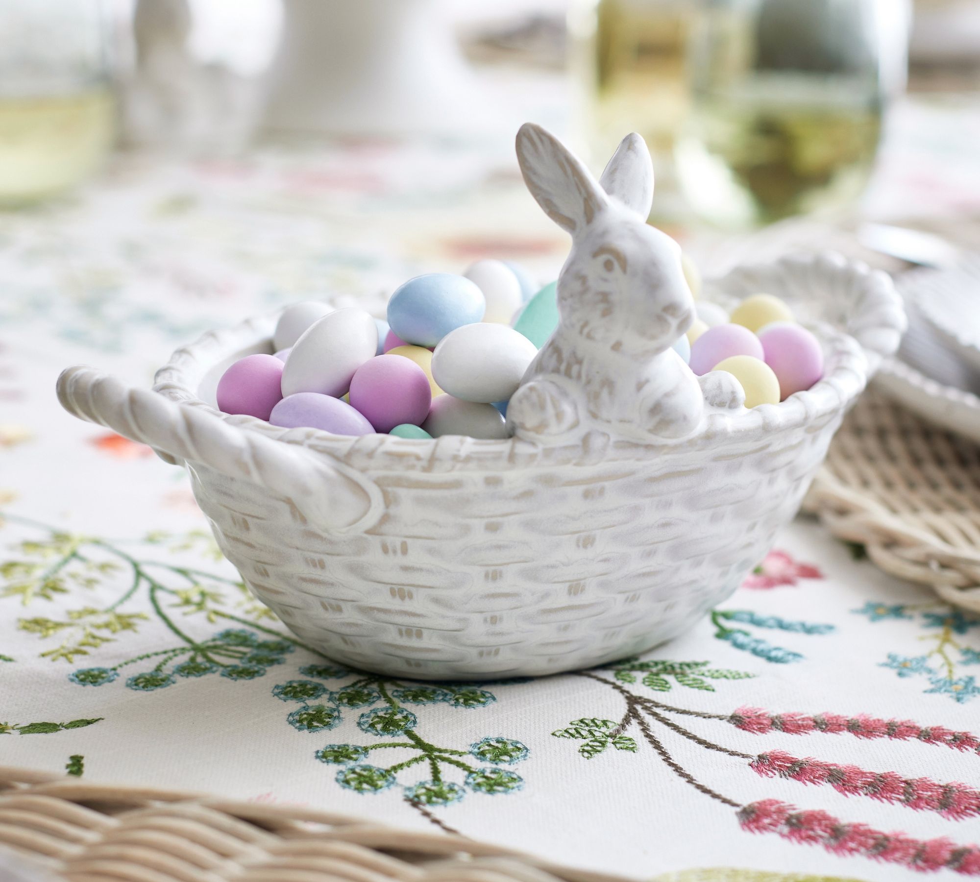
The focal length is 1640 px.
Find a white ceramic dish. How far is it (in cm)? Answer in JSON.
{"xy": [528, 497], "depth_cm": 44.2}
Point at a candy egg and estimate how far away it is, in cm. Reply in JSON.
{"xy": [482, 361], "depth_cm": 46.1}
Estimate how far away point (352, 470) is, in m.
0.433
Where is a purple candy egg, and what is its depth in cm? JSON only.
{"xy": [319, 414], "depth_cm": 46.0}
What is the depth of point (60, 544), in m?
0.584
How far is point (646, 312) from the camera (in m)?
0.428
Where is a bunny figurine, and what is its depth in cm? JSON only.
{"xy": [609, 307], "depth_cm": 43.0}
